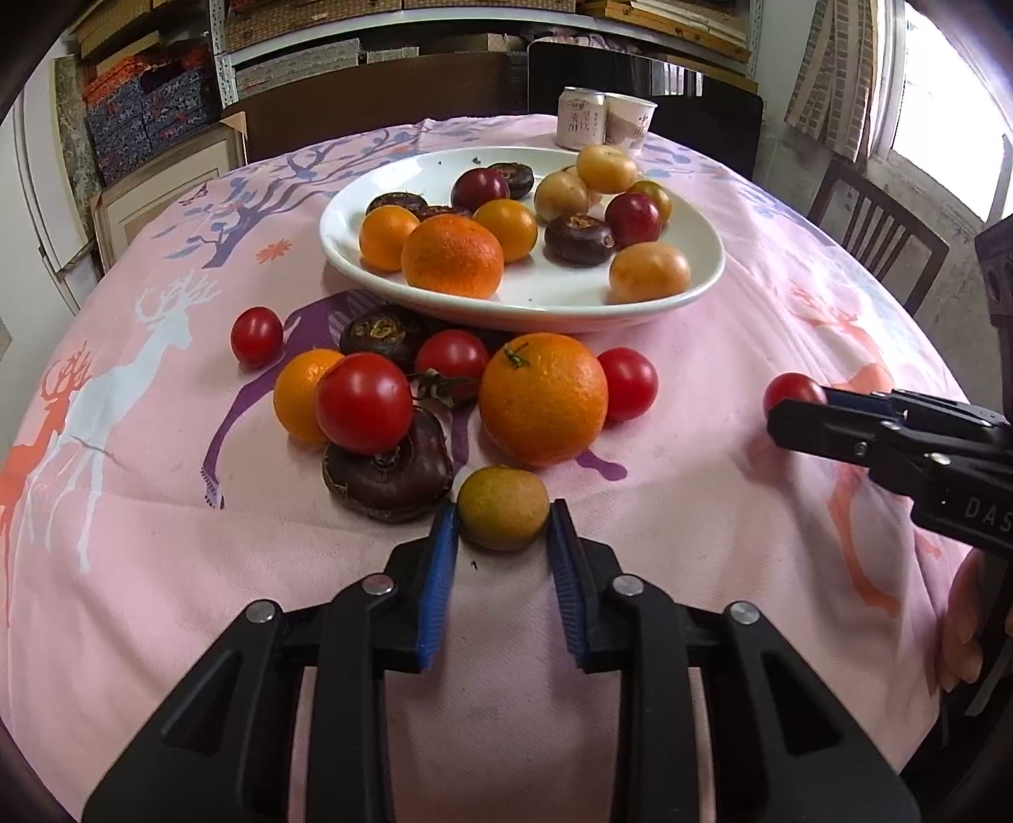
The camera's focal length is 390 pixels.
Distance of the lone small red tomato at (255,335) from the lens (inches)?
It's 6.3 inches away.
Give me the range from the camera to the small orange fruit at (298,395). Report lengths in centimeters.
Somewhere near 12.4 centimeters.
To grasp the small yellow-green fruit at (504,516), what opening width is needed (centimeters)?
I'd estimate 2.8 centimeters.
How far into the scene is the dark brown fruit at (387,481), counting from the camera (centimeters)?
It's about 11.7 centimeters away.
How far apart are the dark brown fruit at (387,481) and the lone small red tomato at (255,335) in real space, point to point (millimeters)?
About 111 millimeters, straight-line.
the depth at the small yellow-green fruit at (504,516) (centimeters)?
Roughly 10.9 centimeters from the viewpoint.
